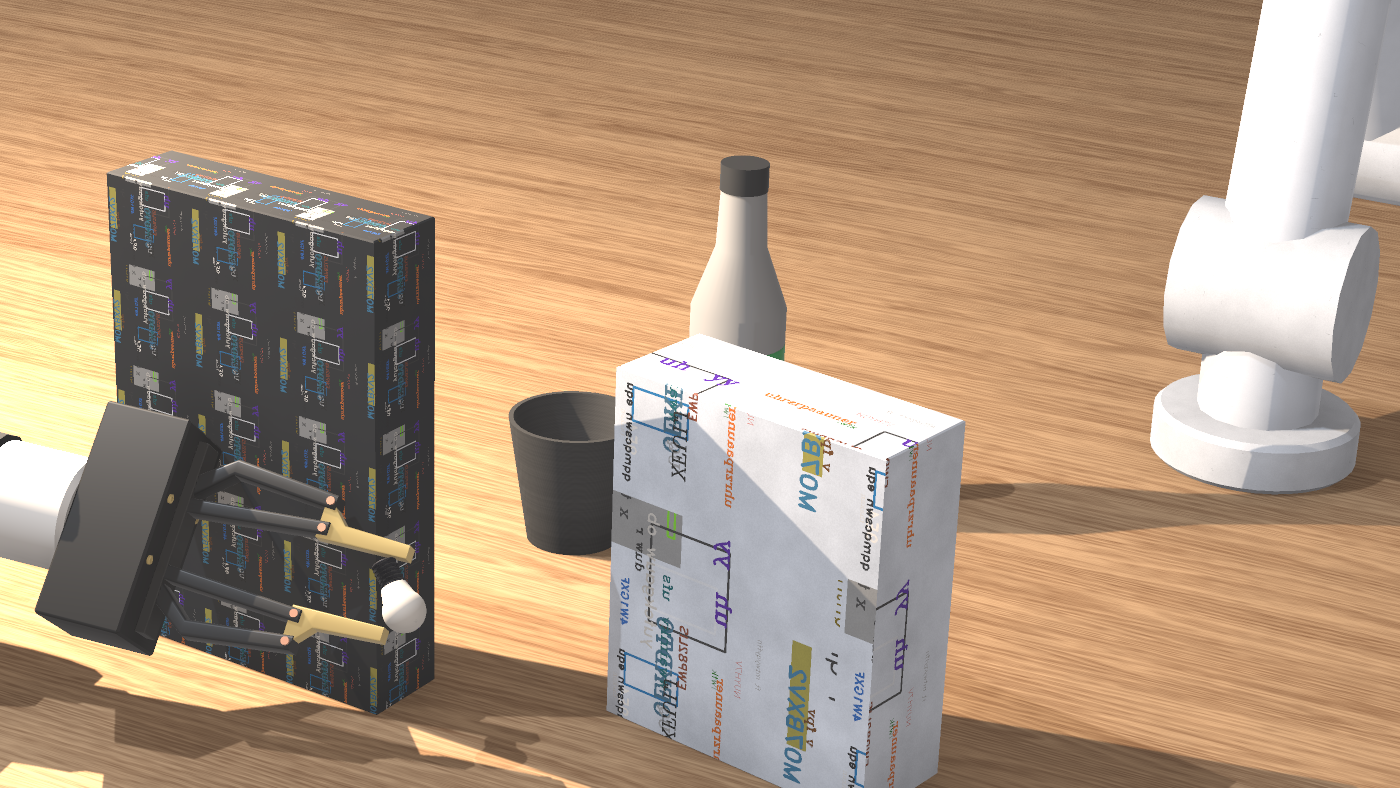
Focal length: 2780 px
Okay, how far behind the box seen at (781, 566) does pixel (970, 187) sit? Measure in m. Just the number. 1.00
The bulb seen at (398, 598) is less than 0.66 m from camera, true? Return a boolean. false
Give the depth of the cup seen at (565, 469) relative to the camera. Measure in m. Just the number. 1.67
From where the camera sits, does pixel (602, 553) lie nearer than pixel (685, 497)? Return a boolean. false
